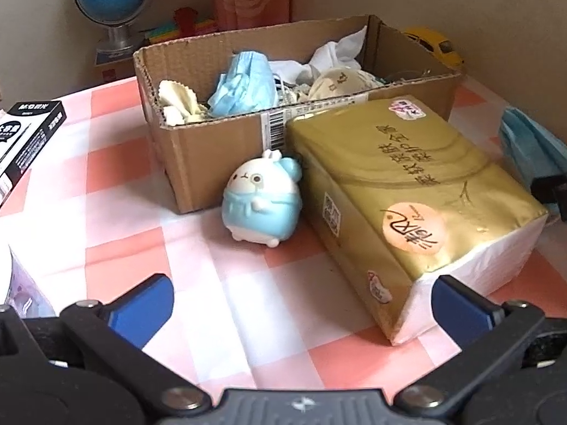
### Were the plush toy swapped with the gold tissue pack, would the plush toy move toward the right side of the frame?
Yes

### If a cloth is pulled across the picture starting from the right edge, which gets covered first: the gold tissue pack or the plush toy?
The gold tissue pack

